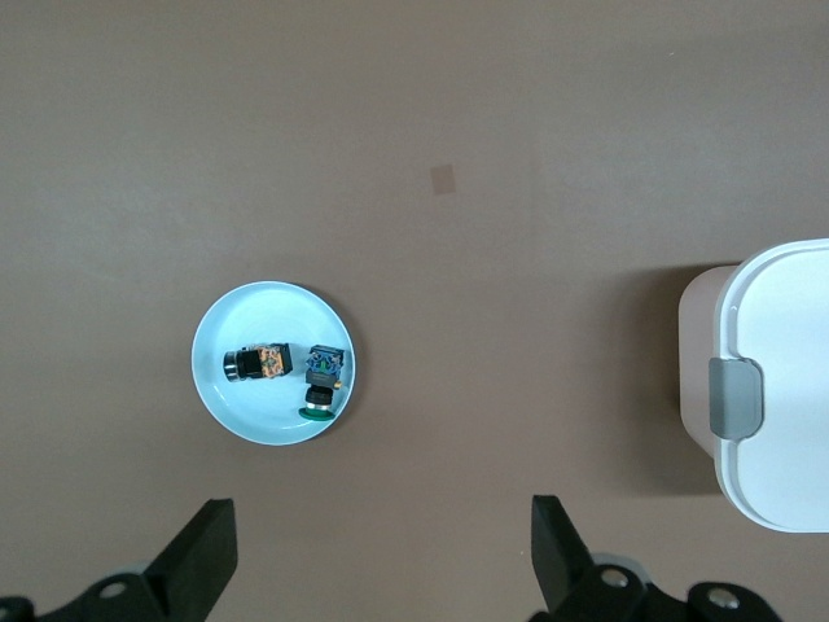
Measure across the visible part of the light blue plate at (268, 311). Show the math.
Real size ≈ 18.2 cm
Edges: (217, 419), (329, 307)
Size in the image = √((329 − 217)² + (419 − 307)²) = 158 px
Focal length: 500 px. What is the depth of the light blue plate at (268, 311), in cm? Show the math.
Depth = focal length × real size / size in the image = 500 × 18.2 / 158 = 57.6 cm
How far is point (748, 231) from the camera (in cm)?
52.4
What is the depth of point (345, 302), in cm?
56.1
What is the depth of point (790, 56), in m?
0.504
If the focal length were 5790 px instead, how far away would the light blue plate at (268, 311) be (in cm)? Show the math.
Depth = focal length × real size / size in the image = 5790 × 18.2 / 158 = 666.9 cm
